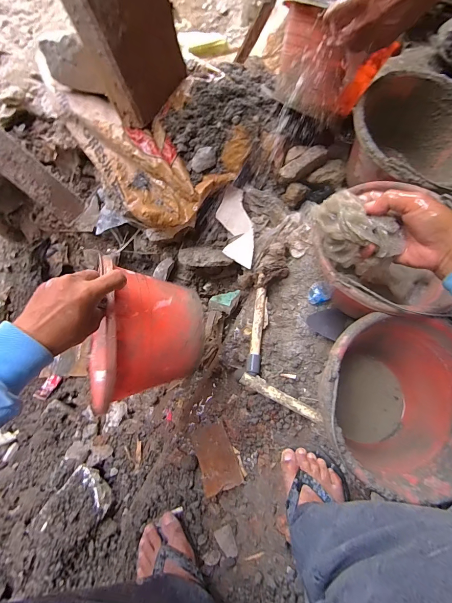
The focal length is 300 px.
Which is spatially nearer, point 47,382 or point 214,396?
point 214,396

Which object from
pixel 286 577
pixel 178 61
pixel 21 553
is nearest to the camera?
pixel 286 577

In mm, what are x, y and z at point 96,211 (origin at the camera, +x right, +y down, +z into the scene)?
(-377, -261, 865)

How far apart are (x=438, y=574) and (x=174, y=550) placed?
500mm

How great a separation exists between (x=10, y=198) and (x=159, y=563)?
0.975 metres

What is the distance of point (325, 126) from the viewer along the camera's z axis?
0.620 metres

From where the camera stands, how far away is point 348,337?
42.6cm

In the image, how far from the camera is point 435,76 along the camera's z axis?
562 millimetres

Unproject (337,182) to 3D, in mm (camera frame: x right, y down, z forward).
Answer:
(259, -275, 691)

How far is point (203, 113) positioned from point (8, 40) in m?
1.768

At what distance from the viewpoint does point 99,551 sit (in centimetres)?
57.2

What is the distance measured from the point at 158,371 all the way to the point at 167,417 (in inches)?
13.94

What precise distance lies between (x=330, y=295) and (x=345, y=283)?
0.547 feet

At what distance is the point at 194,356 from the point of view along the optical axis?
0.485m

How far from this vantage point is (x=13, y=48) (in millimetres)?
1585

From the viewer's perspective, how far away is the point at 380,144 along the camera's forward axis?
0.673 metres

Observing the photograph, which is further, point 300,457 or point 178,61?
point 178,61

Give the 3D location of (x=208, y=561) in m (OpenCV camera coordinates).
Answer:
(-0.031, 0.459, 0.526)

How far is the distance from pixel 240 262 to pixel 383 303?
0.336 m

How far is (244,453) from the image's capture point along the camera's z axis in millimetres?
590

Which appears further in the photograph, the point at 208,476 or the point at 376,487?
the point at 208,476

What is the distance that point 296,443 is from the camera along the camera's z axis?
56.5cm

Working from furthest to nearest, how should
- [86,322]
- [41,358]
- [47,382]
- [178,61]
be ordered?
1. [47,382]
2. [178,61]
3. [86,322]
4. [41,358]
